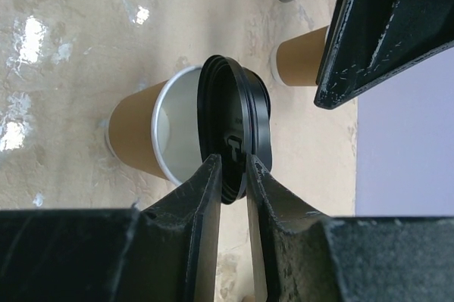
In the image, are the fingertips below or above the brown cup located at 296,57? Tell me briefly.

In the image, the fingertips are below the brown cup located at 296,57.

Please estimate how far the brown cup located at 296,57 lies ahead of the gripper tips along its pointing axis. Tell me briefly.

Roughly 23.7 cm.

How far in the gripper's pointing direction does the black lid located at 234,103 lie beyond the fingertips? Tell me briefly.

The black lid located at 234,103: 3.4 cm.

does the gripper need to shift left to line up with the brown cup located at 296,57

No.

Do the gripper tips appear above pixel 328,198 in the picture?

Yes.

